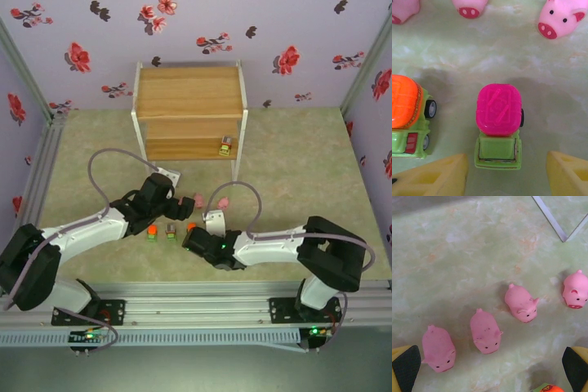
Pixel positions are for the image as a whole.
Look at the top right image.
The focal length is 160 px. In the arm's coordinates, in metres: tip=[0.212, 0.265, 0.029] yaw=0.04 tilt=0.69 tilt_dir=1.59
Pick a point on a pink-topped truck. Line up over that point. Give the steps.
Pink-topped truck: at (498, 122)
Going straight down, the gripper lands at: (507, 160)
Offset right in the image ≈ -0.004 m
Offset up in the image ≈ 0.020 m
Image right, in the arm's axes = (cos(yaw), sin(yaw)) = (cos(0.04), sin(0.04)) = (0.999, 0.040)
Image up, in the arm's axes = (-sin(yaw), cos(yaw)) = (-0.040, 0.999)
Move = offset right × image right + offset up × image up = -0.004 × (0.999, 0.040) + 0.020 × (-0.040, 0.999) = (-0.005, 0.020) m
New position = tip + move = (0.212, 0.265) + (-0.005, 0.020) = (0.207, 0.285) m
Length of the move = √((-0.005)² + 0.020²) = 0.021 m
Lined up to begin with (within 0.02 m)? 0.021 ≥ 0.02, so no
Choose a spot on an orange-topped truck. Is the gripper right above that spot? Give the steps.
Orange-topped truck: at (398, 113)
Going straight down, the gripper lands at: (507, 160)
Offset right in the image ≈ -0.057 m
Offset up in the image ≈ 0.025 m
Image right, in the arm's axes = (cos(yaw), sin(yaw)) = (cos(0.04), sin(0.04)) = (0.999, 0.040)
Image up, in the arm's axes = (-sin(yaw), cos(yaw)) = (-0.040, 0.999)
Move = offset right × image right + offset up × image up = -0.057 × (0.999, 0.040) + 0.025 × (-0.040, 0.999) = (-0.058, 0.023) m
New position = tip + move = (0.212, 0.265) + (-0.058, 0.023) = (0.154, 0.288) m
Length of the move = √((-0.058)² + 0.023²) = 0.062 m
Lined up (within 0.02 m)? 0.062 ≥ 0.02, so no
